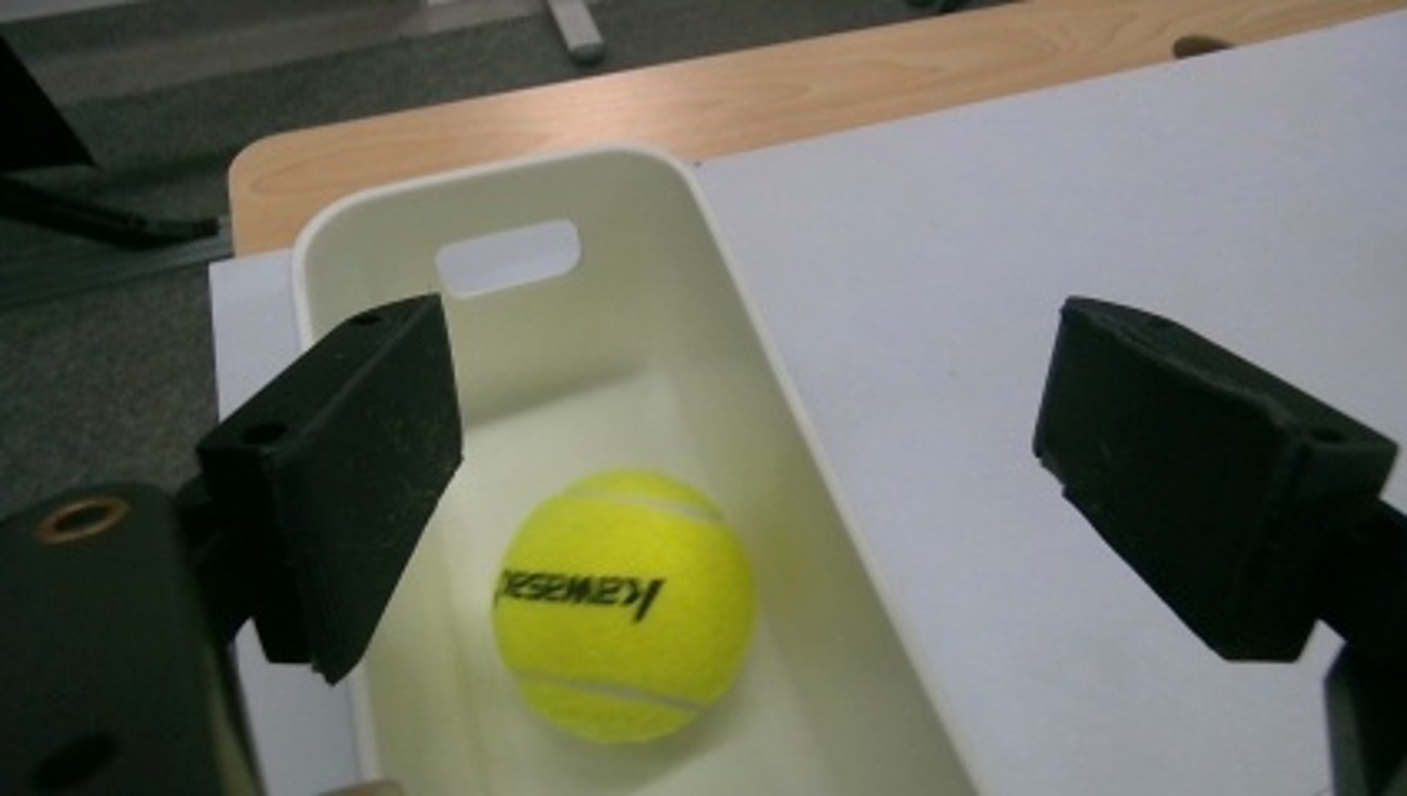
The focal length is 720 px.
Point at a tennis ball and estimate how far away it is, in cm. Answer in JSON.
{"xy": [622, 598], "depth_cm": 15.2}
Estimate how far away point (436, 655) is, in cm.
18.7
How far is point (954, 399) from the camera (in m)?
0.27
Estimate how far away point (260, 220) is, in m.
0.32
